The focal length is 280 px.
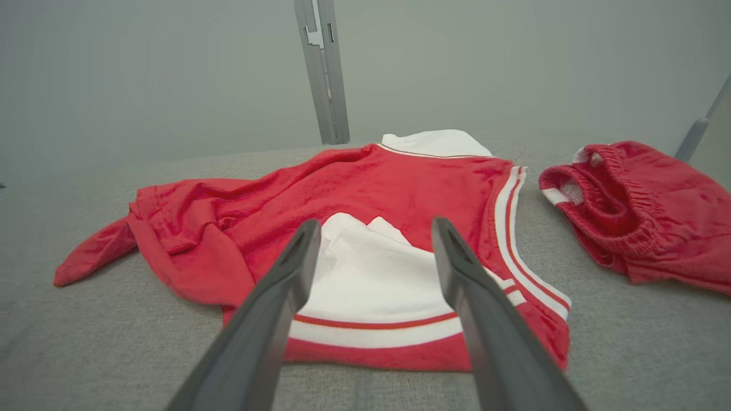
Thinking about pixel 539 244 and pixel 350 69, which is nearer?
pixel 539 244

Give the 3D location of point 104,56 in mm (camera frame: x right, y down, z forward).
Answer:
(-578, -329, 596)

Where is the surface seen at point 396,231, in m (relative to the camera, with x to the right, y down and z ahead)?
(0.027, 0.023, 0.233)

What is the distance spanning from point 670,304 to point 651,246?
4.6cm

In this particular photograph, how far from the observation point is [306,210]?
0.257 meters

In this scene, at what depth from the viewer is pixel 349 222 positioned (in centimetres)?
21.9

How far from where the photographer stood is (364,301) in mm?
178

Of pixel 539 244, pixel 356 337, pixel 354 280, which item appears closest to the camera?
pixel 356 337

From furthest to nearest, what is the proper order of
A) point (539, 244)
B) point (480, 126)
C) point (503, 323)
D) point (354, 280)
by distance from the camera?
point (480, 126)
point (539, 244)
point (354, 280)
point (503, 323)

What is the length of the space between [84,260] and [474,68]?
0.739 m

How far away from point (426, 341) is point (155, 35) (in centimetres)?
77.5

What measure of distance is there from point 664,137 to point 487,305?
3.539 feet

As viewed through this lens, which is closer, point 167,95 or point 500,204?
point 500,204

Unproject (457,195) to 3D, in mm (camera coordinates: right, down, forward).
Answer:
(91, -8, 272)

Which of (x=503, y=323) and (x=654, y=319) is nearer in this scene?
(x=503, y=323)

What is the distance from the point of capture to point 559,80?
66.2 centimetres

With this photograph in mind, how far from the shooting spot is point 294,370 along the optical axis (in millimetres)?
167

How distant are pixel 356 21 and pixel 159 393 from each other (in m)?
0.663

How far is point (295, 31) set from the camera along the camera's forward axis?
59.0cm

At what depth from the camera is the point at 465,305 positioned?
0.255 feet

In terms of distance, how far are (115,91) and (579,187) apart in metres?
0.909

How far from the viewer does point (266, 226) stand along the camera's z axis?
0.241 m

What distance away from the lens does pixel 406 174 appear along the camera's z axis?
309 mm
